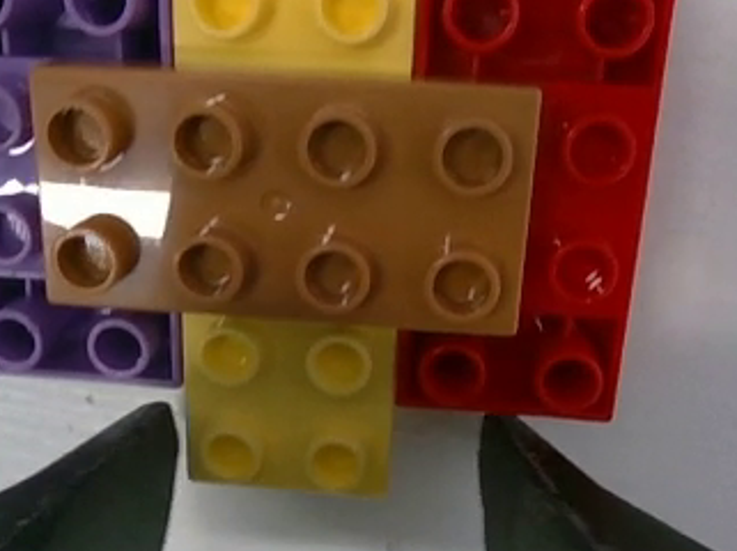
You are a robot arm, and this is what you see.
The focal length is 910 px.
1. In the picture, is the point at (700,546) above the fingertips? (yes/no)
No.
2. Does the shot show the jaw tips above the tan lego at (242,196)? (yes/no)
No.
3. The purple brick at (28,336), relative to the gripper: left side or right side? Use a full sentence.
Relative to the gripper, the purple brick at (28,336) is on the left.
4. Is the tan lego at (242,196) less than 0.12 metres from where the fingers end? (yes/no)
Yes.
